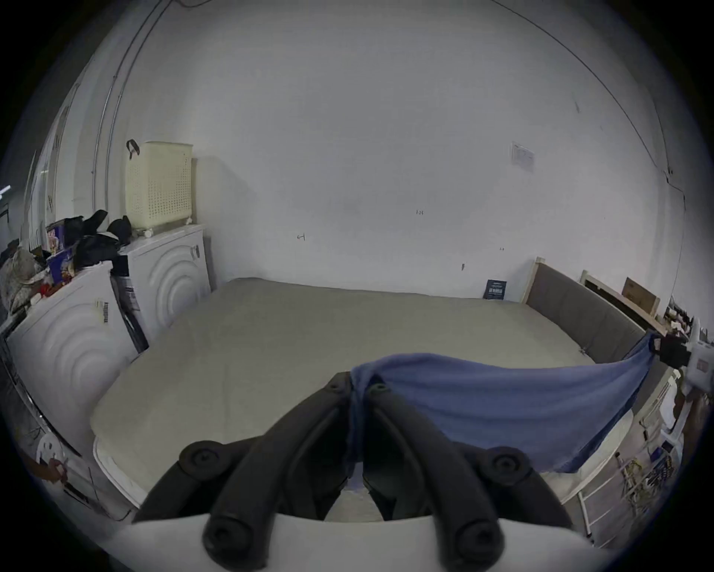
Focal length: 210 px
1. Can you tell if the spot at (253, 402) is more than 98 centimetres away from the camera? Reply YES or NO.
NO
2. Depth of the spot at (276, 114) from the viewer? Roughly is fine. Spell it out.
eighty-five centimetres
3. What distance is the spot at (270, 188) from the camera at? Roughly is fine. Spell it out.
one hundred three centimetres
4. Tell me how far it is between the spot at (512, 147) and the spot at (251, 414). Roughly is fine. Spell it out.
one hundred seventy-five centimetres
5. Which object has the greater depth, the spot at (352, 205) or the spot at (251, 414)?
the spot at (352, 205)
6. How far is the spot at (181, 265) from me, looking through this camera? Roughly is fine. Spell it out.
eighty-three centimetres
7. What is the depth value of the spot at (512, 147)? Roughly is fine. Spell it out.
eighty-eight centimetres
